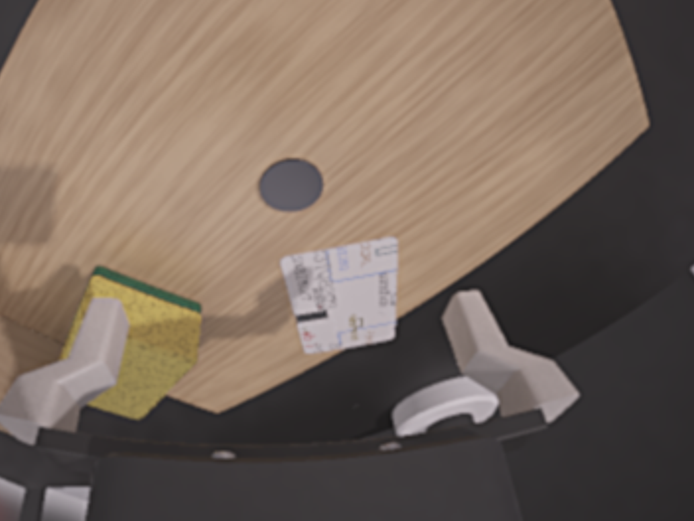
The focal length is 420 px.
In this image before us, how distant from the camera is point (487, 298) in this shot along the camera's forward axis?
0.809ft

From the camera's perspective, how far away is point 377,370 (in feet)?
0.933

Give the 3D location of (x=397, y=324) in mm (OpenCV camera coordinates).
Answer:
(30, 38, 246)

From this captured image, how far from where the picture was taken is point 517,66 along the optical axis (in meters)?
0.140

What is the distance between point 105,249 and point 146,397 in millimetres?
86

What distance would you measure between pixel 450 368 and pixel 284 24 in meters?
0.263

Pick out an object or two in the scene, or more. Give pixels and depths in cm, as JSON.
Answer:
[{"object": "coin", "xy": [290, 184], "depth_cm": 15.7}, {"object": "card", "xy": [344, 295], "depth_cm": 21.4}, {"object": "sponge", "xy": [148, 340], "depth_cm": 16.7}]

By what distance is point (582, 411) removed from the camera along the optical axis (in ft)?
1.582

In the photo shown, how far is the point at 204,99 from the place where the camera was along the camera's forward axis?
12.7 centimetres

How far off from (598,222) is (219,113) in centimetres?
21.3

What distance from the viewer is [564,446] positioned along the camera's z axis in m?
0.469

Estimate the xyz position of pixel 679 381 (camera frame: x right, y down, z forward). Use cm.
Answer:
(44.1, 17.3, 42.5)

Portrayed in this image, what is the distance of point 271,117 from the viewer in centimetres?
13.7

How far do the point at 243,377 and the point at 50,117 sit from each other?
0.198 metres

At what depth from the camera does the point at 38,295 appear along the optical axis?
0.181 m
